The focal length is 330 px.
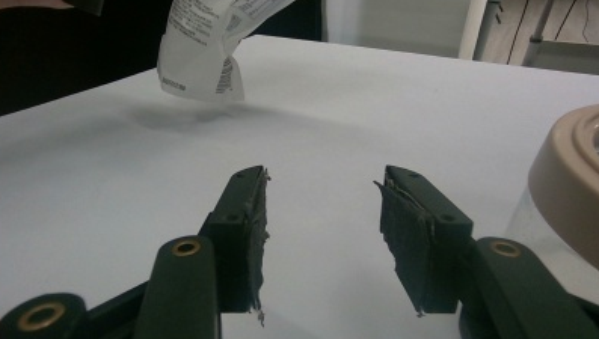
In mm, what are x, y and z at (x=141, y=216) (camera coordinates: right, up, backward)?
(-100, -30, -206)

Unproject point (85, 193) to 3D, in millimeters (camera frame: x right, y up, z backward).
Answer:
(-150, -17, -227)

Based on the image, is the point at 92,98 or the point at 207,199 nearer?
the point at 207,199

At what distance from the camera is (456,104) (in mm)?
326

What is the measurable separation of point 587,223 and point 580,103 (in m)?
0.331

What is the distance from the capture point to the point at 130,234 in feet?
0.636

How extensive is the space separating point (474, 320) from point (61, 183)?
272 millimetres

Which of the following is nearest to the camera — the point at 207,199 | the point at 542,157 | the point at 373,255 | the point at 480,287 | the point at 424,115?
the point at 480,287

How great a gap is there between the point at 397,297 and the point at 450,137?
6.60 inches

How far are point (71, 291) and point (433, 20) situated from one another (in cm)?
171.7

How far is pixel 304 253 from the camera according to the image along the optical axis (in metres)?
0.179

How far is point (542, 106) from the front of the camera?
0.316 metres

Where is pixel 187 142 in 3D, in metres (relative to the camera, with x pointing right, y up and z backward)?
(-0.096, 0.023, -0.281)

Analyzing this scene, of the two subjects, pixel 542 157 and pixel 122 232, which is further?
pixel 122 232

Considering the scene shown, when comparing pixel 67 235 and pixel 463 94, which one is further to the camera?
pixel 463 94

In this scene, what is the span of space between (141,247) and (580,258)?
191mm

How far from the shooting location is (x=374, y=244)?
183 millimetres

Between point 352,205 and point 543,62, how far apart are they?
1628 millimetres

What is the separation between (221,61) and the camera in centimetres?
28.7

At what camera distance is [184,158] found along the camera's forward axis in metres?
0.260

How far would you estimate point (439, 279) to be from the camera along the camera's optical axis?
0.244ft

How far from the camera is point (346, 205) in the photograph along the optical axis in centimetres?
21.0

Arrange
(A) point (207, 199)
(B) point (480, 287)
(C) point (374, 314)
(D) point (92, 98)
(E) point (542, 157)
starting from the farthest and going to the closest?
(D) point (92, 98)
(A) point (207, 199)
(C) point (374, 314)
(E) point (542, 157)
(B) point (480, 287)
